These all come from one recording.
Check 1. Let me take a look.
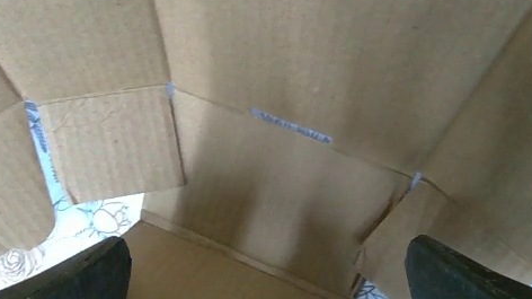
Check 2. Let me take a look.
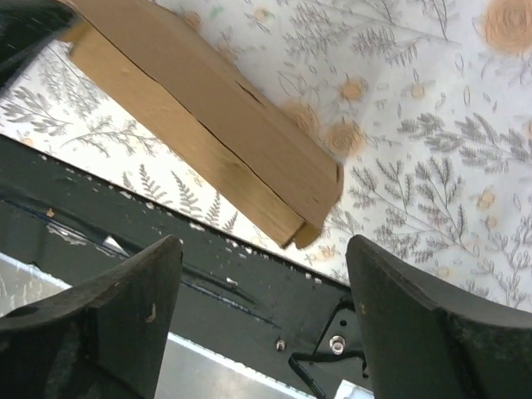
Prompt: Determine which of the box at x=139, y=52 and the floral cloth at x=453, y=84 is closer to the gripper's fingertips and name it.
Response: The box

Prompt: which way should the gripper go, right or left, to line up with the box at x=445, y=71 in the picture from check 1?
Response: Right

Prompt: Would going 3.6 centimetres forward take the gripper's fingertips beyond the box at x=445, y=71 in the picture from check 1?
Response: Yes

